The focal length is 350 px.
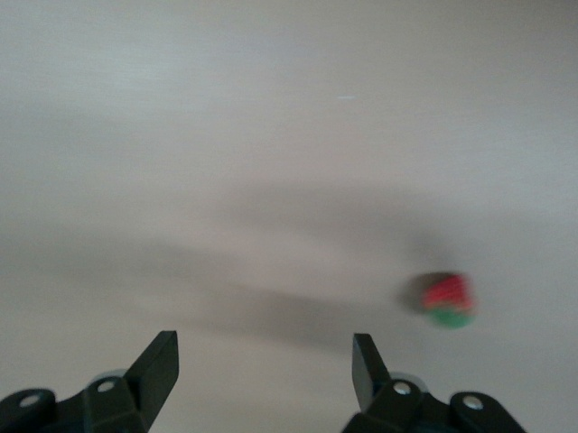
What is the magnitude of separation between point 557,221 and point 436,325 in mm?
111

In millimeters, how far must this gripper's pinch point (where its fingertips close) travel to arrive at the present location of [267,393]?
132

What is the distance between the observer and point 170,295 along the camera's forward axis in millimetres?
253

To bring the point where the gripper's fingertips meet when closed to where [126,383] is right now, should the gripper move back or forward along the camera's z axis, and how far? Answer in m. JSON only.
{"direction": "back", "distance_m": 0.051}

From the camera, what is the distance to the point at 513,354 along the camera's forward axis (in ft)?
0.866

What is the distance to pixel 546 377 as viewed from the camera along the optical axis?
268mm

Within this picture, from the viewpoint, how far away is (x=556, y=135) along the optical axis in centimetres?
22.9

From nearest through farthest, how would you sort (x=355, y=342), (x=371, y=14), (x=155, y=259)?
1. (x=355, y=342)
2. (x=371, y=14)
3. (x=155, y=259)

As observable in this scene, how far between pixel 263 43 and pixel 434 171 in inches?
5.48

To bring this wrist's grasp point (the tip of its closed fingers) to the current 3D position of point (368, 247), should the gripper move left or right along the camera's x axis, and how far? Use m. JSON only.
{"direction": "right", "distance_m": 0.065}

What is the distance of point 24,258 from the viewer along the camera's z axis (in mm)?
247

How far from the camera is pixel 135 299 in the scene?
0.833 ft

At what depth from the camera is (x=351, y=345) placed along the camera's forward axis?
0.262 meters

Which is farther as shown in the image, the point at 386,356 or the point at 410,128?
the point at 386,356

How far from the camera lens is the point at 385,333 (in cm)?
26.0

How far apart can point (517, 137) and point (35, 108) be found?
31.7cm

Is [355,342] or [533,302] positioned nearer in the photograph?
[355,342]

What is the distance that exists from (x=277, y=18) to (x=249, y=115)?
0.201ft

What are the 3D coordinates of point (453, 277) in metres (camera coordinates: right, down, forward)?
(0.111, 0.041, 0.238)

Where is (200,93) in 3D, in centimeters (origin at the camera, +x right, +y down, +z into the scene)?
(-5.9, -8.0, 22.4)

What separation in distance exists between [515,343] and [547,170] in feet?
0.426

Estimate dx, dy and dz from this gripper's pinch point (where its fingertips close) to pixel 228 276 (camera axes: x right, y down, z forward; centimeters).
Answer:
(-3.4, -1.8, 8.6)

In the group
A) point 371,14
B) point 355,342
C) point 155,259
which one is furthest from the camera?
point 155,259

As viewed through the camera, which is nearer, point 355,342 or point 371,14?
point 355,342

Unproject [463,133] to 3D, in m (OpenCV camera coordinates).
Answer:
(0.114, -0.055, 0.229)

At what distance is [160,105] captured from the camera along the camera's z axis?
0.225 meters

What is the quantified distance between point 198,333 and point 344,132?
17.9 cm
